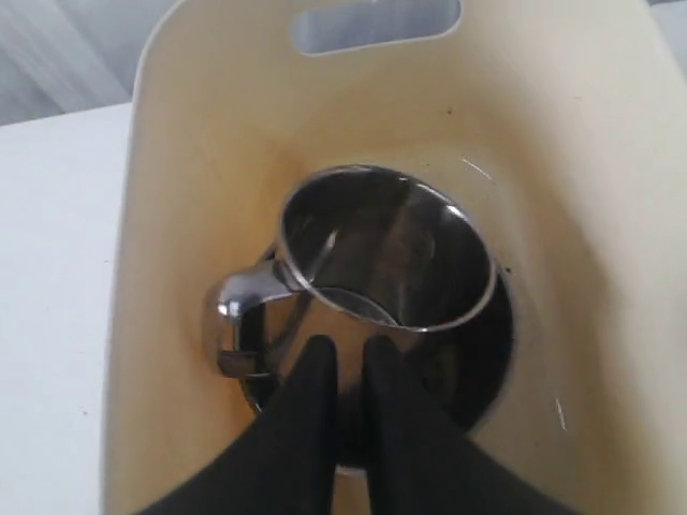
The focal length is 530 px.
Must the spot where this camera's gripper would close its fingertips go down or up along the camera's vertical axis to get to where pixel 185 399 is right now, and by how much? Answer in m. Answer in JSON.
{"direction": "down", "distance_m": 0.024}

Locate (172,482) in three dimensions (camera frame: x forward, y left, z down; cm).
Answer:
(16.0, 5.1, 7.5)

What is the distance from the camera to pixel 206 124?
23.5cm

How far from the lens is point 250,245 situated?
0.863 ft

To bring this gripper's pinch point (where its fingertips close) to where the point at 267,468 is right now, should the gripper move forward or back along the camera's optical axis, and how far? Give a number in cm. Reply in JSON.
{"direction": "back", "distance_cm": 5.1}

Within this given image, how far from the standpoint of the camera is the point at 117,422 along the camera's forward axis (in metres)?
0.146

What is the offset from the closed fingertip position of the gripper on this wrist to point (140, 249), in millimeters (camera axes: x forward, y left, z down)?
(55, 68, -27)

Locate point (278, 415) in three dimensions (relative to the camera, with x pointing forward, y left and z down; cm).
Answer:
(8.3, 1.0, 2.8)

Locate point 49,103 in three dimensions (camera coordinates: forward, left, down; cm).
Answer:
(46.5, 25.4, -11.3)

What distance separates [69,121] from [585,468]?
38.1cm

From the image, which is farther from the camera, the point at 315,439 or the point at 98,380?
the point at 98,380

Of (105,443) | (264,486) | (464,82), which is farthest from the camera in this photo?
(464,82)

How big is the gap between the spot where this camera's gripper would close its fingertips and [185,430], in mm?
84

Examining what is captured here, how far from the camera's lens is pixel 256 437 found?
77 millimetres

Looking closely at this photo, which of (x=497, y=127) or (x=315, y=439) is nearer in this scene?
(x=315, y=439)

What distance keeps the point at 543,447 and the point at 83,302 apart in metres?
0.267

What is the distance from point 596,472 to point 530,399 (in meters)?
0.041

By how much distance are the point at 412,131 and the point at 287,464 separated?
0.854 feet

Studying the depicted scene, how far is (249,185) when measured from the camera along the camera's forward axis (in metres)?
0.273

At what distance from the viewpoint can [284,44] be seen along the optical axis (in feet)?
0.795

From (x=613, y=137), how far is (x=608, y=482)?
0.477 ft

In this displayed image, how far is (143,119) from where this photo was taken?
0.190 metres

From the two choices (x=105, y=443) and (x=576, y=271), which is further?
(x=576, y=271)

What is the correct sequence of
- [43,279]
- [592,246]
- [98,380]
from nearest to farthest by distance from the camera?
[592,246], [98,380], [43,279]

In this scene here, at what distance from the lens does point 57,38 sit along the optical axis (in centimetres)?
40.5

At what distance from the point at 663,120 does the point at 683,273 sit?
0.158 feet

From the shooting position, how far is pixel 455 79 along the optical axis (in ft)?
0.887
